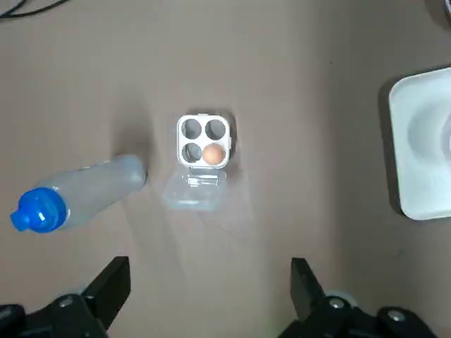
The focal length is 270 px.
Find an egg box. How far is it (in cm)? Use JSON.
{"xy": [199, 130], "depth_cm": 53.6}
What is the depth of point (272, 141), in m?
0.54
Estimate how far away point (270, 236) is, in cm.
58.1
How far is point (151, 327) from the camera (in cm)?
67.5
